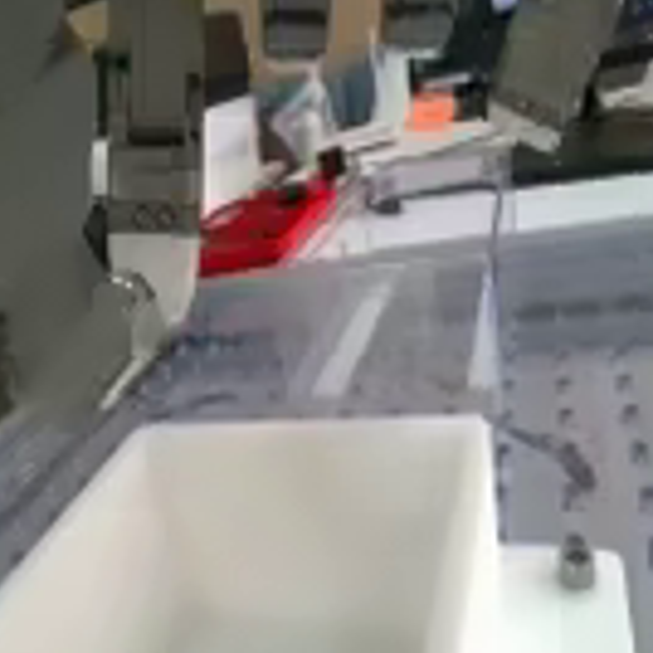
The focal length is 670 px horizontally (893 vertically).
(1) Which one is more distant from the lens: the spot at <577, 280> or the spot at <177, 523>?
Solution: The spot at <577, 280>
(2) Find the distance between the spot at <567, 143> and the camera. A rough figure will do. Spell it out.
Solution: Thirty-nine inches
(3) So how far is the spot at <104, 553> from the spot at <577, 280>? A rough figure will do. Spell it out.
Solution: Thirteen inches
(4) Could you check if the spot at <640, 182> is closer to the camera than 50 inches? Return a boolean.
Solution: True
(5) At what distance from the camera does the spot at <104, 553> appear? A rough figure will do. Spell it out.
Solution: Seven inches
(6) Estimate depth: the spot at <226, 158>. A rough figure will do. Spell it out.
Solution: Fifty-three inches
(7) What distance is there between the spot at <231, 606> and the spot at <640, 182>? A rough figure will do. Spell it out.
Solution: Twenty-nine inches
